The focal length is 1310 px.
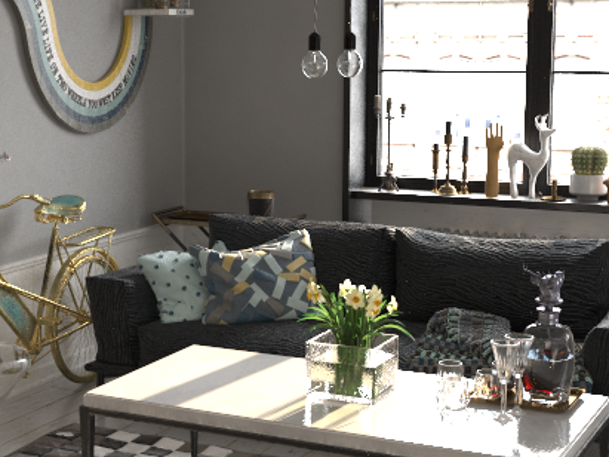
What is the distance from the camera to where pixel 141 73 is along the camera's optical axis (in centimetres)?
658

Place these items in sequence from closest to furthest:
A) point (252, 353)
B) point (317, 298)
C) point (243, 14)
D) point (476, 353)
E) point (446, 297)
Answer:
point (317, 298) → point (252, 353) → point (476, 353) → point (446, 297) → point (243, 14)

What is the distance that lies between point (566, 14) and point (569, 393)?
34146 mm

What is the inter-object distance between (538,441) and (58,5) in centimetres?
331

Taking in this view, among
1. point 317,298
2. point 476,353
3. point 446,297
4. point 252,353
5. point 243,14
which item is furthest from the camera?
point 243,14

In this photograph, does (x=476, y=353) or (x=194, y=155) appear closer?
(x=476, y=353)

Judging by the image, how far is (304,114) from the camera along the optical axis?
267 inches

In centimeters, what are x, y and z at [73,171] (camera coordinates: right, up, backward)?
(-109, 27, -613)

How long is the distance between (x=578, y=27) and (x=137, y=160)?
31.8 metres

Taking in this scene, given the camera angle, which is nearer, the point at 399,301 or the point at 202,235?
the point at 399,301

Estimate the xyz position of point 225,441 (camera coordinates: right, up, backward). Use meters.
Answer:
(-0.31, -0.84, -5.19)

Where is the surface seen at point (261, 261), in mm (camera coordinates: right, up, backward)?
(-182, -139, -5483)

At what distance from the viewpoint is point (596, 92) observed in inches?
1454

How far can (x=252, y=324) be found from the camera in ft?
17.7

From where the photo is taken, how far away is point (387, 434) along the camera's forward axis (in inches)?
144

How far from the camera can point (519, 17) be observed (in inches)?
1476

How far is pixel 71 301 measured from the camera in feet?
20.3

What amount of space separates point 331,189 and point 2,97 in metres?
1.91

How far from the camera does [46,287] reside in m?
5.63

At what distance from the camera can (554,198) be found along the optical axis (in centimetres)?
641

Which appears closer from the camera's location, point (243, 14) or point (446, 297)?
point (446, 297)

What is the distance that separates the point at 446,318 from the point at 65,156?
203 cm

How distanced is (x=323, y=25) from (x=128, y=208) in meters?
1.36
